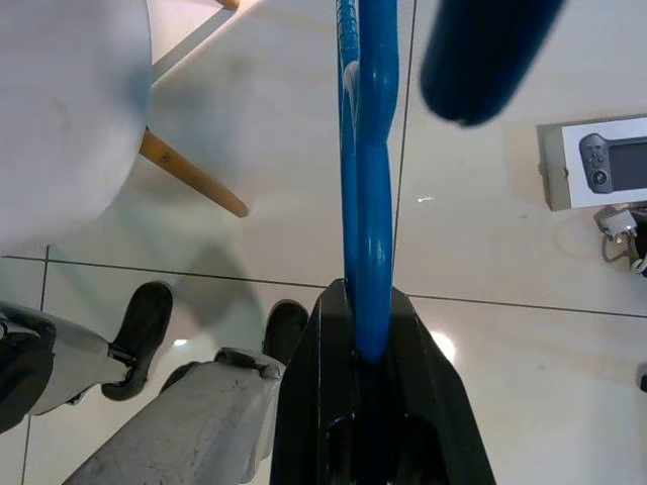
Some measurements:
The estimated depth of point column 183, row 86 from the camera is 25.6 inches.
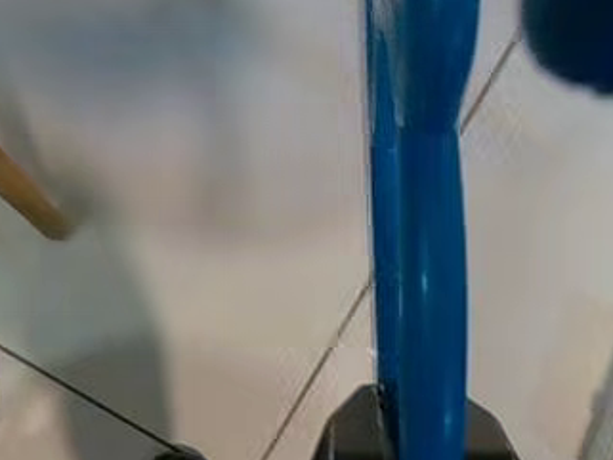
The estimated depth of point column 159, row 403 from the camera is 24.9 inches.
